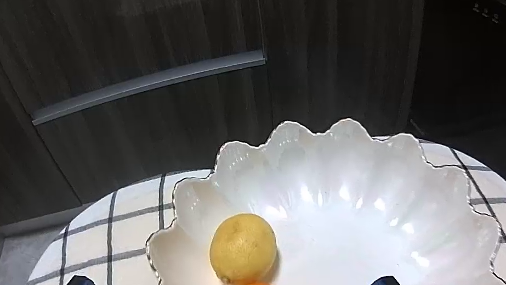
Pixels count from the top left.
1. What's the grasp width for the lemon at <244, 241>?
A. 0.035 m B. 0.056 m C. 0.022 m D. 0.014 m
B. 0.056 m
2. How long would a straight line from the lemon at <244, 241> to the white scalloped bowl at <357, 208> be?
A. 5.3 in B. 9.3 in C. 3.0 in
A. 5.3 in
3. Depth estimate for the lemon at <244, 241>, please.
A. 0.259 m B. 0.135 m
A. 0.259 m
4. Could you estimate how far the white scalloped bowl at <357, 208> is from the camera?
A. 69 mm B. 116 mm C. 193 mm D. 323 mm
D. 323 mm
